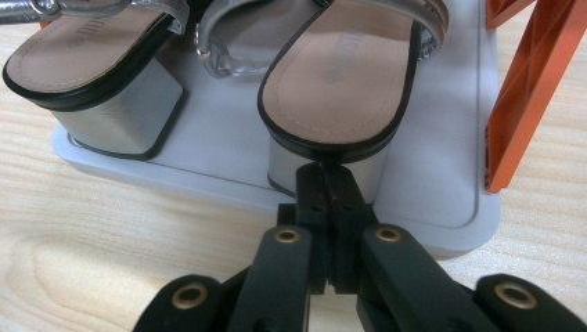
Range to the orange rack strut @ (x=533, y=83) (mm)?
112
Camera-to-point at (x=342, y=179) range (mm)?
82
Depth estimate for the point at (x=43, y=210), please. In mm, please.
163
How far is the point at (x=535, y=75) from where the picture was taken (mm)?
112
